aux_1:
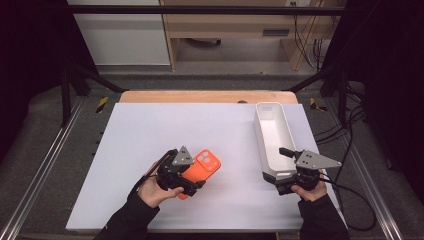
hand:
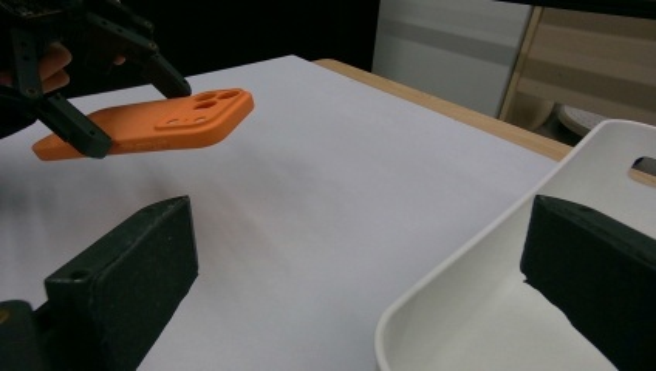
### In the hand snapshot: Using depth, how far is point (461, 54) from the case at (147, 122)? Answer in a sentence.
My estimate is 1529 millimetres.

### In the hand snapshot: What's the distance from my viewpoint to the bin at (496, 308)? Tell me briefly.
Around 222 millimetres.

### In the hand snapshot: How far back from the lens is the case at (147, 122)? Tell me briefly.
Somewhere near 225 millimetres.

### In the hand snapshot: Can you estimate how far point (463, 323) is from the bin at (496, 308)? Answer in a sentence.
It comes to 32 millimetres.

